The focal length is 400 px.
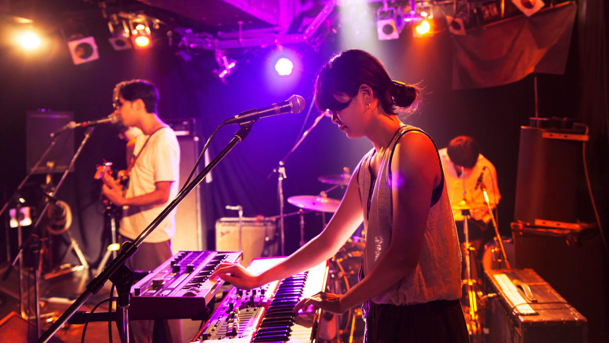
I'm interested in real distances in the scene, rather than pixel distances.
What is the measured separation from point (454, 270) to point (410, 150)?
0.46 metres

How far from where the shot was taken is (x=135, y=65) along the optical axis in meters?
7.13

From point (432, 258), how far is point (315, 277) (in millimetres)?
893

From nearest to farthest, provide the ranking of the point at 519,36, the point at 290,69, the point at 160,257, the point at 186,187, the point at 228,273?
the point at 186,187
the point at 228,273
the point at 160,257
the point at 519,36
the point at 290,69

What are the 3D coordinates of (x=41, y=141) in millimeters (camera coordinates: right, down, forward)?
(-3989, -454, 6082)

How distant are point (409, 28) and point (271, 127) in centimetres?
272

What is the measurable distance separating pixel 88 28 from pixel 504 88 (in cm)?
659

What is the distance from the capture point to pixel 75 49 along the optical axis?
642 centimetres

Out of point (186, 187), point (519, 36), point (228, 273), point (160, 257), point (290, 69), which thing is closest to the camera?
point (186, 187)

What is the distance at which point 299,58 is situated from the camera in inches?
250

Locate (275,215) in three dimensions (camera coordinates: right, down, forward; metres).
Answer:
(-0.51, 0.76, 6.96)

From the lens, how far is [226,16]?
5.21m

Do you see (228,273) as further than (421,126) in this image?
No

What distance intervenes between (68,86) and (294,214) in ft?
15.3

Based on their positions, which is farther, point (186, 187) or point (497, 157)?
point (497, 157)

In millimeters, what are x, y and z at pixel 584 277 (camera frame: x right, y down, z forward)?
(2567, 970, 3668)

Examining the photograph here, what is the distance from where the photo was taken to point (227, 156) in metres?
7.10

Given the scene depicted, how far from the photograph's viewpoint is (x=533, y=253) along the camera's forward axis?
3.81 metres

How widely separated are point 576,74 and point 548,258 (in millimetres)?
2643

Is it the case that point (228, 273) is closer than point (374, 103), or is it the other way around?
point (374, 103)

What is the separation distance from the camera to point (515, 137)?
582 cm

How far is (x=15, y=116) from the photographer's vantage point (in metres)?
6.59

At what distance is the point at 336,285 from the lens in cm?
439
